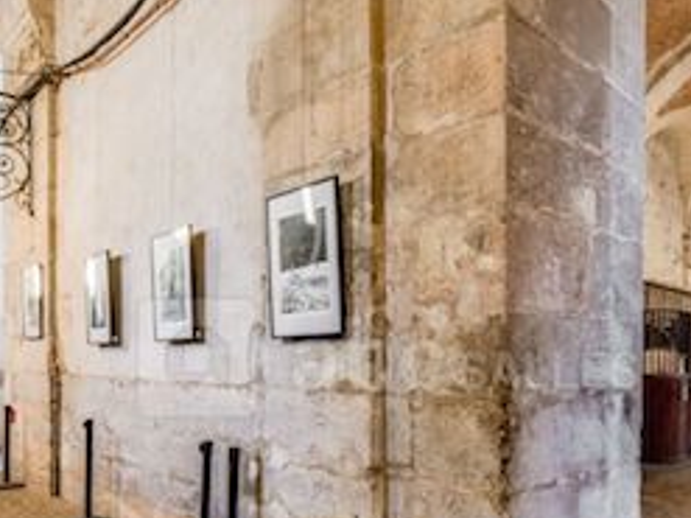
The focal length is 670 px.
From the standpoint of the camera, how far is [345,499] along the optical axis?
3.16 metres

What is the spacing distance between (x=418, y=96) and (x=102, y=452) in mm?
4602

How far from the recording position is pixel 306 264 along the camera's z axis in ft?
11.5

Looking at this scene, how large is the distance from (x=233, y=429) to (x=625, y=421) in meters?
2.42

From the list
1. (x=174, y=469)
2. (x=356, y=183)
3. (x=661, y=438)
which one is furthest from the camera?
(x=661, y=438)

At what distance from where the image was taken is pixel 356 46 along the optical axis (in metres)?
3.42

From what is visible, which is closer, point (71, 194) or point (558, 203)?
point (558, 203)

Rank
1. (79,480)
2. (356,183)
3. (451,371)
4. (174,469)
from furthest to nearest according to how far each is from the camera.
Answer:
(79,480) → (174,469) → (356,183) → (451,371)

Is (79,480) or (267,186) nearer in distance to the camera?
(267,186)

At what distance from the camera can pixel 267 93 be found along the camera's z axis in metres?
3.99

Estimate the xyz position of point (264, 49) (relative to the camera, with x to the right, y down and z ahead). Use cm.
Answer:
(-44, -114, 407)

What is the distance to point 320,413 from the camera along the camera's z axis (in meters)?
3.35

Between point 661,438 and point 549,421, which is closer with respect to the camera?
point 549,421

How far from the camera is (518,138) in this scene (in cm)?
282

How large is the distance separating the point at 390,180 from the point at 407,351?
80cm

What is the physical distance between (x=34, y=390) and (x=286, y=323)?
504cm

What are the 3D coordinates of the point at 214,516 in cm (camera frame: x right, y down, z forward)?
(-88, 177, 443)

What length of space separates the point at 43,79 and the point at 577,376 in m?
6.40

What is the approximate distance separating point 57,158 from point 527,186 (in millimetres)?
5776

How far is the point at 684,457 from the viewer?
8787 mm

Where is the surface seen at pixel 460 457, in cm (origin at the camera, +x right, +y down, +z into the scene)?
(49, 85, 271)

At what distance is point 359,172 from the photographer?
3315 millimetres

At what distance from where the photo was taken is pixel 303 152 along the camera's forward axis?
366 cm
